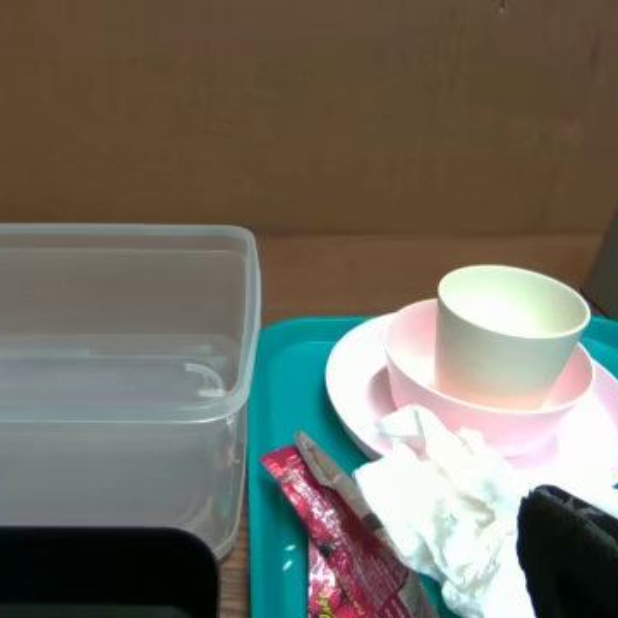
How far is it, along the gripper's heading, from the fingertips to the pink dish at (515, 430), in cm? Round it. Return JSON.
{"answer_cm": 16}

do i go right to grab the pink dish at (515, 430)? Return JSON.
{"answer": true}

